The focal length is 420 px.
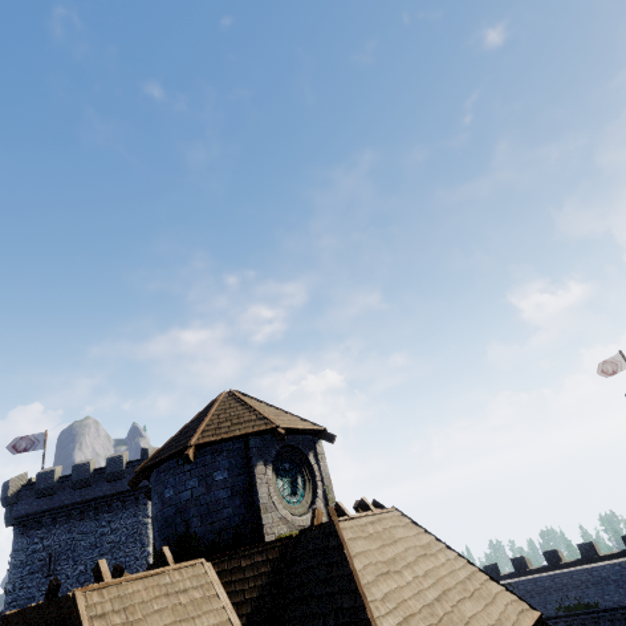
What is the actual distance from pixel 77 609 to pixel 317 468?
7.50 metres

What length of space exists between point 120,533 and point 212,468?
27.7m

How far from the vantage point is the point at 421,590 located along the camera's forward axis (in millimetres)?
9916

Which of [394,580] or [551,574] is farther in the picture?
[551,574]

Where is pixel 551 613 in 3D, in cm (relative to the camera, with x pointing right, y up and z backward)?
(1855, -2344, -3507)

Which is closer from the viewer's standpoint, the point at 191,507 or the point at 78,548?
the point at 191,507

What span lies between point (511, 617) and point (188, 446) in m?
9.10

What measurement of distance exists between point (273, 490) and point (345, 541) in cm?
309

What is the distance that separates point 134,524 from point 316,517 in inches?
1146

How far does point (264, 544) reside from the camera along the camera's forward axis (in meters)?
11.0

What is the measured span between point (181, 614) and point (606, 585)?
3722 centimetres

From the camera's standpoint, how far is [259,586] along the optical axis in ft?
33.9

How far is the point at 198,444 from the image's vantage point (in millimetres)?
12188

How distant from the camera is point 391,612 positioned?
8798mm

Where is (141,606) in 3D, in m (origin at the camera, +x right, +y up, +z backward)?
(-3.40, -5.79, -8.90)

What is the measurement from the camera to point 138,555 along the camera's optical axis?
3337 cm

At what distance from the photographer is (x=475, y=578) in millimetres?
11600

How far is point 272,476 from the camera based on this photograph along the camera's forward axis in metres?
12.8

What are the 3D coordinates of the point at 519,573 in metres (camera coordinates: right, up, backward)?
(18.58, -23.53, -40.29)

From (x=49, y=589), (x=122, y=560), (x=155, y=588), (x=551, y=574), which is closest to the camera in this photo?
(x=155, y=588)

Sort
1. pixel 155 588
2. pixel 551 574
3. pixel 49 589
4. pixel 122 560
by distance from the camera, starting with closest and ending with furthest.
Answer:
pixel 155 588 → pixel 49 589 → pixel 122 560 → pixel 551 574

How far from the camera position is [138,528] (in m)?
34.1
